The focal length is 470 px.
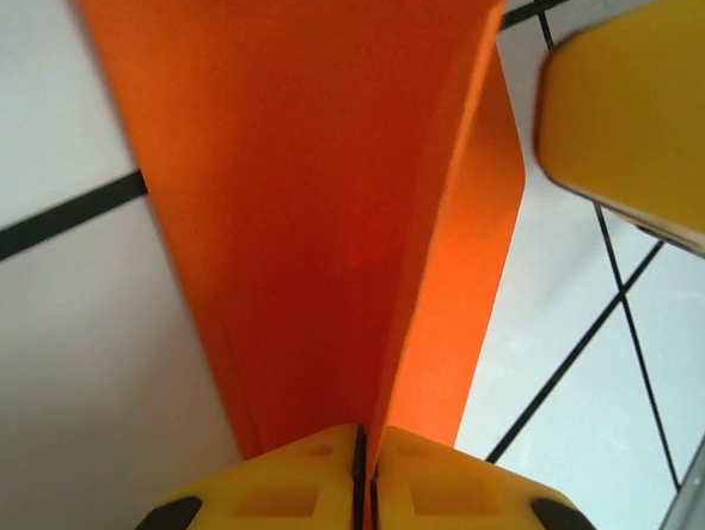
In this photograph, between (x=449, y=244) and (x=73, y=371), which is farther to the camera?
(x=449, y=244)

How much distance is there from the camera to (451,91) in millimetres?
113

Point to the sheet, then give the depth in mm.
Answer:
(328,200), 95 mm

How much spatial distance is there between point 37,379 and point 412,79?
9.0 centimetres

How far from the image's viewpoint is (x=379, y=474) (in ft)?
0.232

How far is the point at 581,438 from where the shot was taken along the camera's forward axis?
152 mm

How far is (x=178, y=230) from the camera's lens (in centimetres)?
7.9

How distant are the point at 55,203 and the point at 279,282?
0.038 meters

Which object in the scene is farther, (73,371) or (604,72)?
(73,371)

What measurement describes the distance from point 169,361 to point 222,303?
1.3cm

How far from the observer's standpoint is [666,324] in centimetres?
19.0

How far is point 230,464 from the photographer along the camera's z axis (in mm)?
84

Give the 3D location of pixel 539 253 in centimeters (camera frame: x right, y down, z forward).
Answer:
(5.5, -0.4, 13.8)

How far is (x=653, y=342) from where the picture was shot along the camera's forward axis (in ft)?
0.599

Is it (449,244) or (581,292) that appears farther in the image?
(581,292)

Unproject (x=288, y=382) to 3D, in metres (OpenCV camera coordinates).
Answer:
(-0.012, 0.022, 0.090)

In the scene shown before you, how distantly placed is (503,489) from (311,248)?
0.054 metres

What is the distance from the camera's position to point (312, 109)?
0.305 feet
